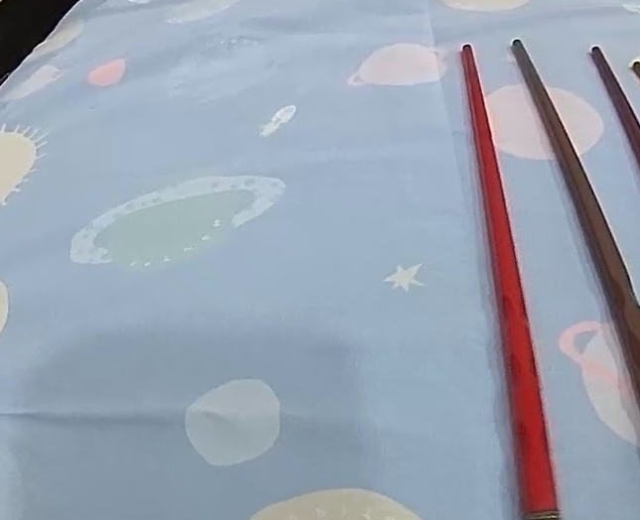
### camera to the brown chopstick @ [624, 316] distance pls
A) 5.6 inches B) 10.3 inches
A

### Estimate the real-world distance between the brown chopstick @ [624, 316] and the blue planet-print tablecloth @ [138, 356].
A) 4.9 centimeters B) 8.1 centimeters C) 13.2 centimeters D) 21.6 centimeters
C

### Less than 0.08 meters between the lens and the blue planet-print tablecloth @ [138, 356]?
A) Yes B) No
B

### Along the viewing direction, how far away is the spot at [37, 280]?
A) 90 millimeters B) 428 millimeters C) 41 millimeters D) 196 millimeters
D

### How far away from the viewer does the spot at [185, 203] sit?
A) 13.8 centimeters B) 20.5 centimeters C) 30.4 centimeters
B

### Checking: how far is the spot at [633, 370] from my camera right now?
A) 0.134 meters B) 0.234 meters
A

